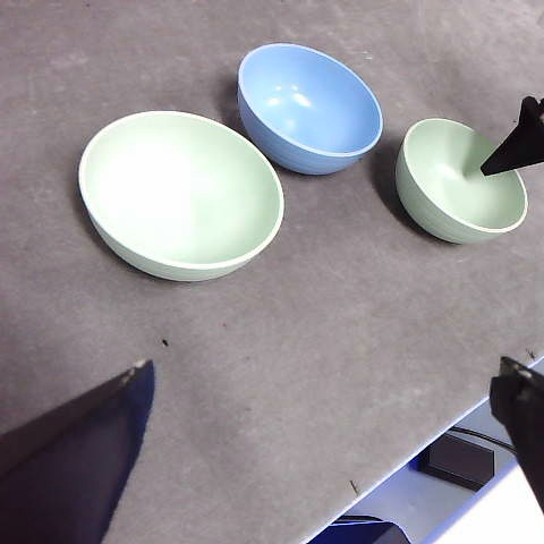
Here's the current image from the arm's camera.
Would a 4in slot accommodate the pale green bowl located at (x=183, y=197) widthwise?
no
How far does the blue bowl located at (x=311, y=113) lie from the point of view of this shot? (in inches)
20
